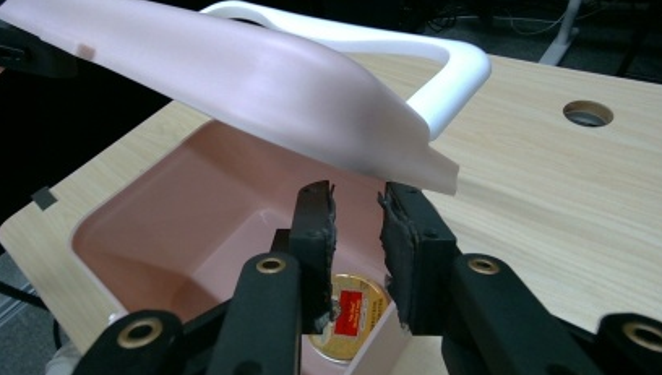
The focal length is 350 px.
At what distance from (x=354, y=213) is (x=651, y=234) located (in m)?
0.260

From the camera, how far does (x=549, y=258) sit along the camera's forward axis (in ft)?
1.010

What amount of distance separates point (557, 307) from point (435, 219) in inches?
10.59

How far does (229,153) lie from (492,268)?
0.933ft

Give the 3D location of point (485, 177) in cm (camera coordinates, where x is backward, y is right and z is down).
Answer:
(-37.6, 16.5, -1.0)

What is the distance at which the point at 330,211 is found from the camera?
90 millimetres

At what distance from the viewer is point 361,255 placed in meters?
0.329

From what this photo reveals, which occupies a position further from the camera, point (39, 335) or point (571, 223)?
point (39, 335)

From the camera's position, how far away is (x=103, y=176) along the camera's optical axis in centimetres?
48.6

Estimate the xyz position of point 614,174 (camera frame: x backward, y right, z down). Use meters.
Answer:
(-0.353, 0.283, -0.013)

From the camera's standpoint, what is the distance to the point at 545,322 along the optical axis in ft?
0.185

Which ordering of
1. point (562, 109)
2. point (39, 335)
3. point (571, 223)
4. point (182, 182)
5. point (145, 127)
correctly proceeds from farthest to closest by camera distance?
point (39, 335)
point (145, 127)
point (562, 109)
point (571, 223)
point (182, 182)

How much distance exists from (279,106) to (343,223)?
0.844 feet

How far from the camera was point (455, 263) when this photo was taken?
2.87 inches

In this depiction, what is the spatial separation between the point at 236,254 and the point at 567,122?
40.0cm

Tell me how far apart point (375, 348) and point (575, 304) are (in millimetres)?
200

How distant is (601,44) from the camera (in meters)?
1.482

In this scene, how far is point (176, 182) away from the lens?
11.71 inches

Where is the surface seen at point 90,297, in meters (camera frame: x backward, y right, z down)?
(-0.355, -0.247, 0.113)

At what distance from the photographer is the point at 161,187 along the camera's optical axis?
0.946ft

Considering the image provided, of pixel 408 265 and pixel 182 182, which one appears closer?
pixel 408 265

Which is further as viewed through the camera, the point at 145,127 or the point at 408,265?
the point at 145,127

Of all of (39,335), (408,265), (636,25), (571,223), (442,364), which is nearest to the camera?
(408,265)
